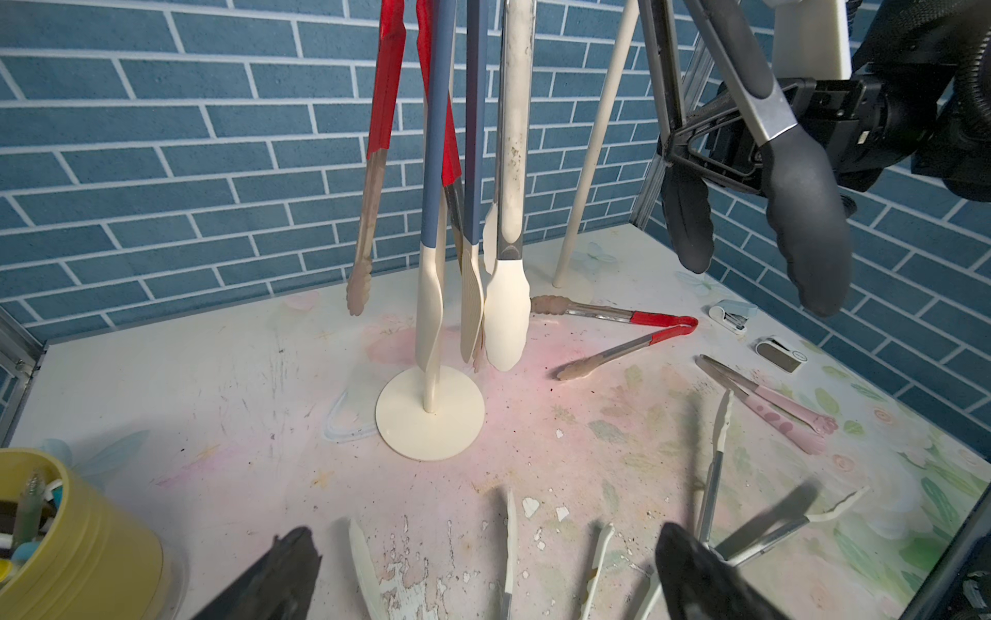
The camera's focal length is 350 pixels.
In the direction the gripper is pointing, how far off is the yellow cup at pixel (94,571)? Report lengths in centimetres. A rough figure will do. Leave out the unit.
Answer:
7
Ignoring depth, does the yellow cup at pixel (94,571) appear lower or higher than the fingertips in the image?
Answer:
lower
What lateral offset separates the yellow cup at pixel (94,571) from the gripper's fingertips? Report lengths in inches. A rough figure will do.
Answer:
left: 10
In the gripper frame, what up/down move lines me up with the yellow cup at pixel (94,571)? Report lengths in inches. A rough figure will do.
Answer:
down: 5
